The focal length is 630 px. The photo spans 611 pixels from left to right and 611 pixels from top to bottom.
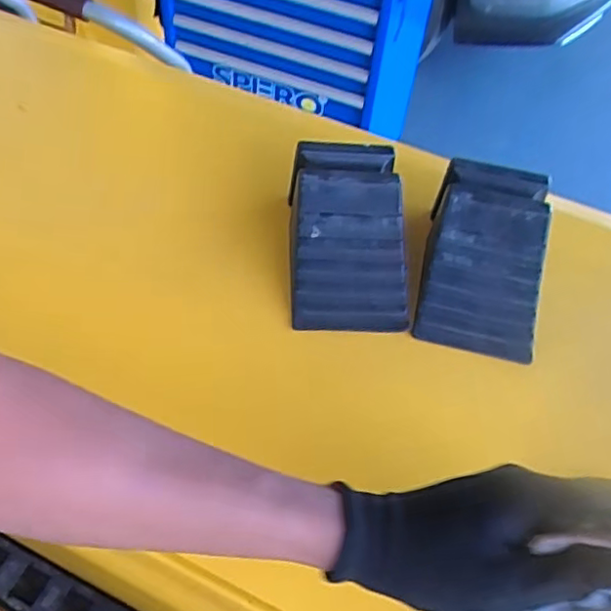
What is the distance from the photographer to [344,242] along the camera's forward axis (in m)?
0.55

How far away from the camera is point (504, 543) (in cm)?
31.5

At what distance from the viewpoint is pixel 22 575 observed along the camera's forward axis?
51.2 cm

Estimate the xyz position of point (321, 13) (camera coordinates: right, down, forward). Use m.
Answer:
(0.045, -0.808, 1.729)

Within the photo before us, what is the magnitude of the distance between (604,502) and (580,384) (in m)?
0.22

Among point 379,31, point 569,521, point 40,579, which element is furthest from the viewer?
point 379,31

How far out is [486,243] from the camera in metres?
0.55

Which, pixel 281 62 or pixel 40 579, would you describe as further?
pixel 281 62

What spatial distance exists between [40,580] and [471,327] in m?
0.41

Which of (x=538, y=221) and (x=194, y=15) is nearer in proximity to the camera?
(x=538, y=221)

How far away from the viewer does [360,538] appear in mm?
336

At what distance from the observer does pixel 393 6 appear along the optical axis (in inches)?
65.60

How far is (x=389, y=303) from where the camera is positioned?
0.53m

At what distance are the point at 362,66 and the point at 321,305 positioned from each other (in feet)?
4.81

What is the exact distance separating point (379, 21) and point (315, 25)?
178 mm

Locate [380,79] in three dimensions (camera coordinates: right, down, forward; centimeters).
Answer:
(22.4, -67.8, 187.6)

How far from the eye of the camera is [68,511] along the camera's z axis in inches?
12.11

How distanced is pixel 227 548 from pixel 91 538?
2.76 inches

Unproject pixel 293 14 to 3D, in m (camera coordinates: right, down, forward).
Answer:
(-0.034, -0.802, 1.723)

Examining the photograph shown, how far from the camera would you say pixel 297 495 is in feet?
1.10

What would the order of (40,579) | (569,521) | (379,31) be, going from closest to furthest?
(569,521), (40,579), (379,31)

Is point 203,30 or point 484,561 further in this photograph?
point 203,30

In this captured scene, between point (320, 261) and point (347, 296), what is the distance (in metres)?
0.04
